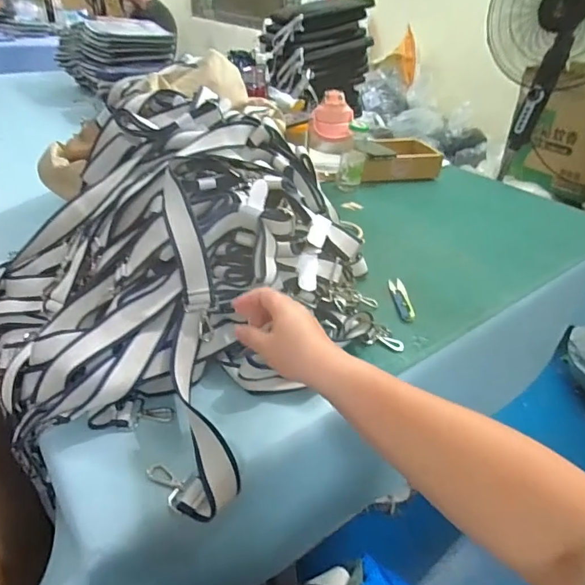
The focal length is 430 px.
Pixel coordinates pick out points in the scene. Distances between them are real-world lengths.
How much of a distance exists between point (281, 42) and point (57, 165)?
780 mm

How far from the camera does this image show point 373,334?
0.637m

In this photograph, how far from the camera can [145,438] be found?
477 mm

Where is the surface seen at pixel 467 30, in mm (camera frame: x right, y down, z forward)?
(812, -1216, 2020)

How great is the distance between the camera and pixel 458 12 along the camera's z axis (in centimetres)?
203.3

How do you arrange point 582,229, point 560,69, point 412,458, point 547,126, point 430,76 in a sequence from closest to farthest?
point 412,458, point 582,229, point 560,69, point 547,126, point 430,76

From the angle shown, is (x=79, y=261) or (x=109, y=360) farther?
(x=79, y=261)

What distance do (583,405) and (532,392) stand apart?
180mm

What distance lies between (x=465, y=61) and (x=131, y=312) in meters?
2.192

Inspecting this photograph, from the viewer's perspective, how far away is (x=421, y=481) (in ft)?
1.137

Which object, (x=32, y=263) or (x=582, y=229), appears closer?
(x=32, y=263)

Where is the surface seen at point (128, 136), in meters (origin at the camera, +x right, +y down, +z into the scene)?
(-0.259, -0.245, 0.668)

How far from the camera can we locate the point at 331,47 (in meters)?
1.268

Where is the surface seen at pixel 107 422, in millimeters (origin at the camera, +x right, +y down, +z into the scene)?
(-213, 150, 487)

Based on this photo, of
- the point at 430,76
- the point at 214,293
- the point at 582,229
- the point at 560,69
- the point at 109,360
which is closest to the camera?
the point at 109,360

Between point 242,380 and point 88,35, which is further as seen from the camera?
point 88,35

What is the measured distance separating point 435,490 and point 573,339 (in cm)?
146.7

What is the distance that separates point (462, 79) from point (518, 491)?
2.291 meters

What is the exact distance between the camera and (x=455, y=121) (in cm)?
214.0

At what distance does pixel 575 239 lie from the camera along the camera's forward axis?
991mm

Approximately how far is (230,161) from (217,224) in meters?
0.129

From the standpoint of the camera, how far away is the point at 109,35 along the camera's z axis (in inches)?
58.66

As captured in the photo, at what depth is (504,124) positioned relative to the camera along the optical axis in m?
1.905
